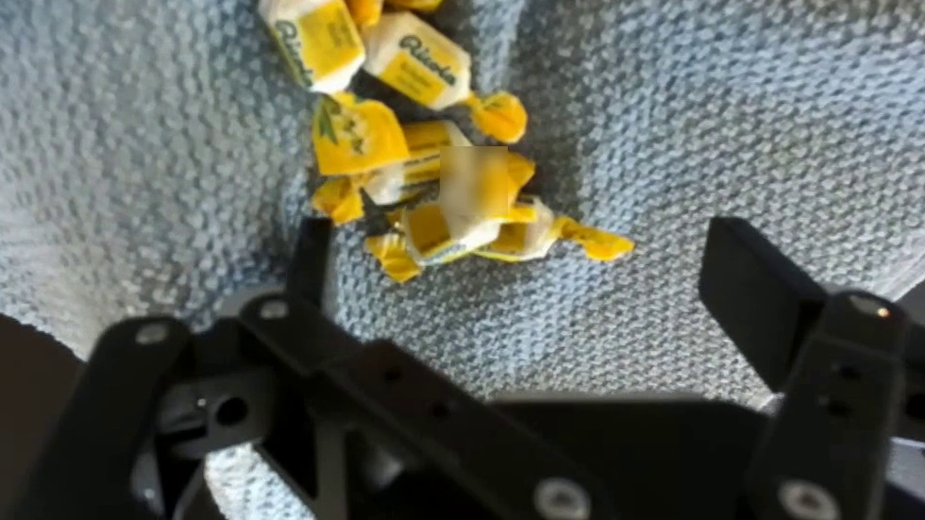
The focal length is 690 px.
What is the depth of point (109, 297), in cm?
14.8
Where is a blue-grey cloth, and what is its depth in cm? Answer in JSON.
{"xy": [720, 2], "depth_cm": 15.4}
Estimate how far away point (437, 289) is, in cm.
19.1
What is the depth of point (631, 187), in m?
0.179
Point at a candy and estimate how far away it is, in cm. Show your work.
Position in the image: (418, 60)
Edge pixels: (428, 106), (463, 50)
Span in the image = √((463 - 428)² + (106 - 50)²) = 66 px
Real span ≈ 1.4 cm
Depth = focal length · real span / span in the image = 690 · 1.4 / 66 = 14.6 cm
